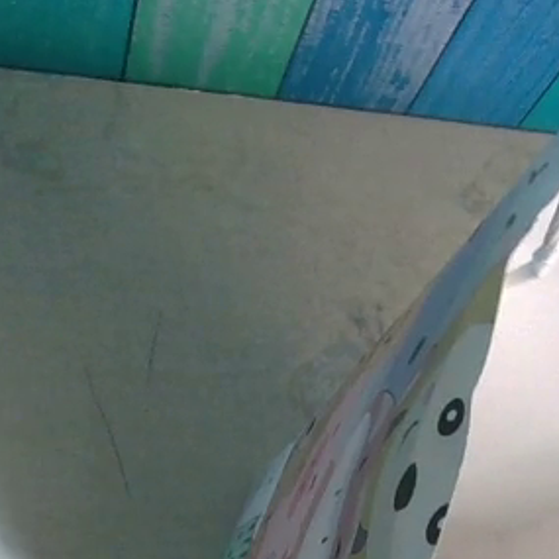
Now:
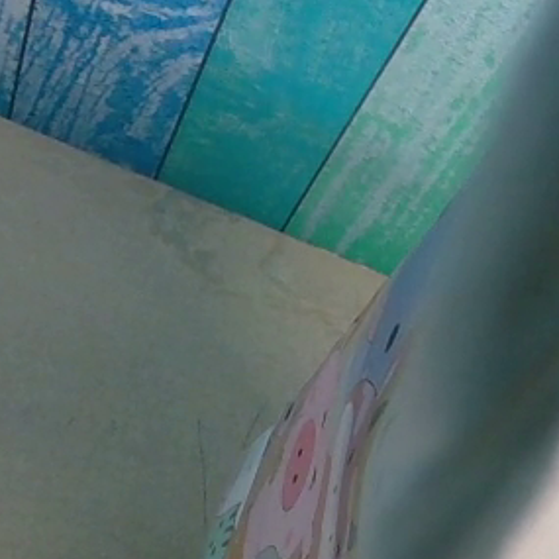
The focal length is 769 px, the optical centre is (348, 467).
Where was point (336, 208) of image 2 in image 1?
[178, 29]
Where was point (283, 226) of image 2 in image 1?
[121, 71]
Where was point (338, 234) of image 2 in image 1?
[193, 62]
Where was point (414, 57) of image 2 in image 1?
out of view
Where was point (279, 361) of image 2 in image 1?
[162, 259]
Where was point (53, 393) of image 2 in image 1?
out of view
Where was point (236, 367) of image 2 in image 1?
[111, 285]
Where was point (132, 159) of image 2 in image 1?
out of view
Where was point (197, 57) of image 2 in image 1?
out of view
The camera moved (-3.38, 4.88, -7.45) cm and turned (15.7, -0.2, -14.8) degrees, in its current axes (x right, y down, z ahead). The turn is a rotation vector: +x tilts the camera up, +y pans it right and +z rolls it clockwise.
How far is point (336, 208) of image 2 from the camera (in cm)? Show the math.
Same point in image 1: (178, 29)
Lens distortion: small
With the camera's turn undone = (178, 29) rotated by (-15.7, 0.2, 14.8) degrees = (279, 250)
Parallax in x = 279 - 336 = -57 px
Pixels from centre = 279 - 348 = -69 px
Depth = (focal length * move right - pixels from centre * move ahead) / parallax = (769 * (-3.38) - (-69) * (-7.45)) / (-57) = (-2599.22 - 514.05) / (-57) = -3113.27 / (-57) = 54.6 cm
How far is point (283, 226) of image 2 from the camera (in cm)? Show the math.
Same point in image 1: (121, 71)
Lens distortion: small
With the camera's turn undone = (121, 71) rotated by (-15.7, 0.2, 14.8) degrees = (219, 270)
Parallax in x = 219 - 283 = -64 px
Pixels from centre = 219 - 348 = -129 px
Depth = (focal length * move right - pixels from centre * move ahead) / parallax = (769 * (-3.38) - (-129) * (-7.45)) / (-64) = (-2599.22 - 961.05) / (-64) = -3560.27 / (-64) = 55.6 cm
